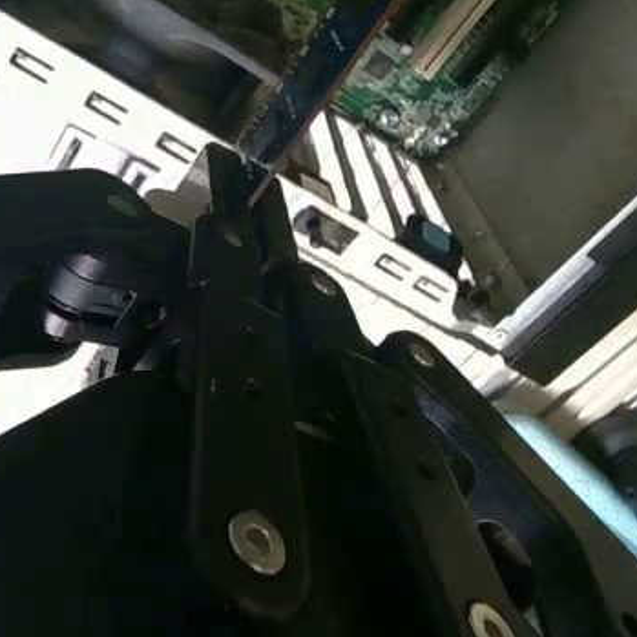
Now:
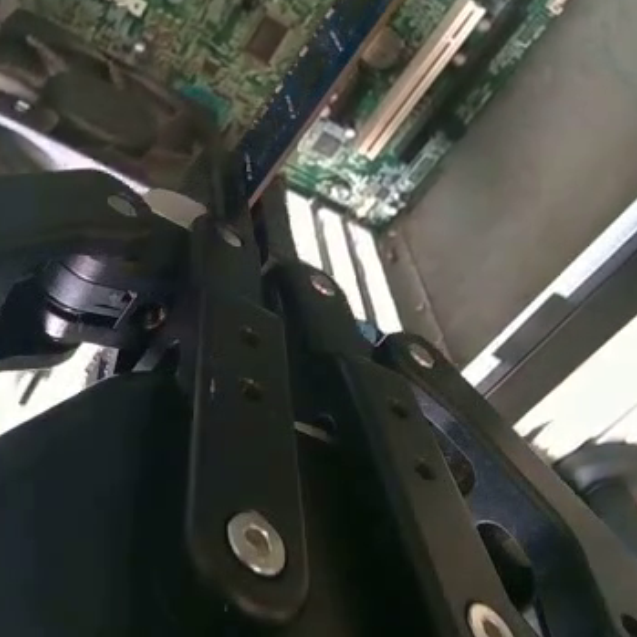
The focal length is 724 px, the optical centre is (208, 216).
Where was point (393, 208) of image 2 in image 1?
[443, 139]
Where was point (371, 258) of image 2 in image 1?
[421, 186]
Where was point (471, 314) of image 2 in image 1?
[538, 240]
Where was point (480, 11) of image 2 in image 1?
out of view
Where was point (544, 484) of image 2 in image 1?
on the gripper
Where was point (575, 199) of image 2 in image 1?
out of view
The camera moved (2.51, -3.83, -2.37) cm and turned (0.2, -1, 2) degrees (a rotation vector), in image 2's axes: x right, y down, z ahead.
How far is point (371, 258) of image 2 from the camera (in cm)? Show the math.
In image 1: (421, 186)
Lens distortion: small
Corrected for the turn = (421, 186) rotated by (-0.2, 1, -2) degrees = (434, 181)
Parallax in y = 181 - 258 = -77 px
Pixels from centre = 181 - 216 = -35 px
Depth = (focal length * move down - pixels from centre * move ahead) / parallax = (724 * (-3.83) - (-35) * (-2.37)) / (-77) = (-2772.92 - 82.95) / (-77) = -2855.87 / (-77) = 37.1 cm
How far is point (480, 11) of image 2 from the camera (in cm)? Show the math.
In image 1: out of view, so can't triangulate
Depth by eye ~ 31.9 cm
